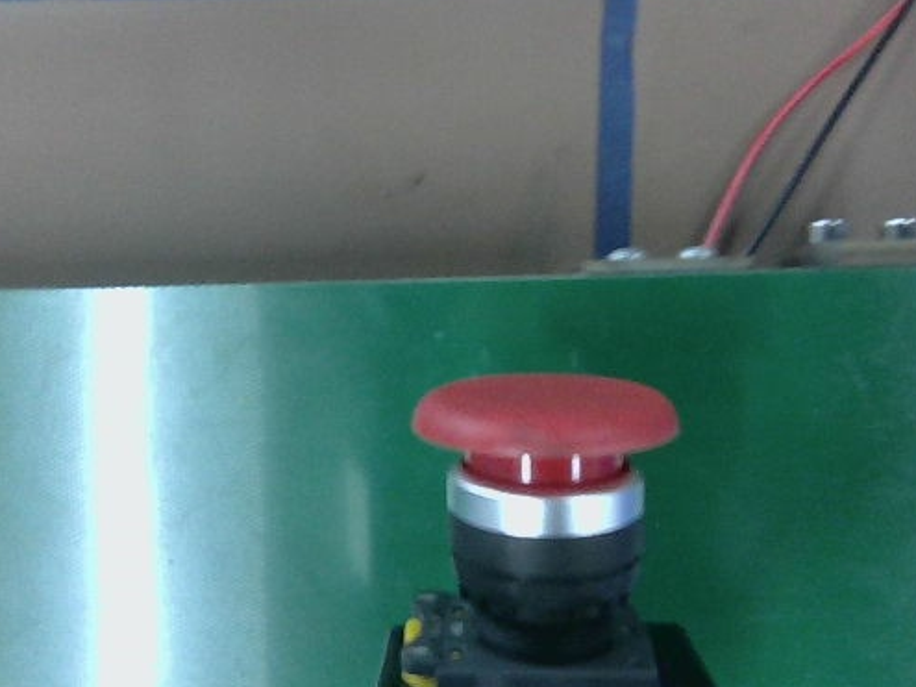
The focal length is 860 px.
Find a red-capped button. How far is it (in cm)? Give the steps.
Position in the image: (528, 430)
Edge pixels: (415, 431), (678, 431)
Span in pixels = 678 - 415 = 263 px
Real span: about 4.4 cm
Depth = focal length * real span / span in pixels = 860 * 4.4 / 263 = 14.4 cm
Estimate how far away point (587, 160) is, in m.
0.24
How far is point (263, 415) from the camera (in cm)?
18.1
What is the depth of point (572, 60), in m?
0.24
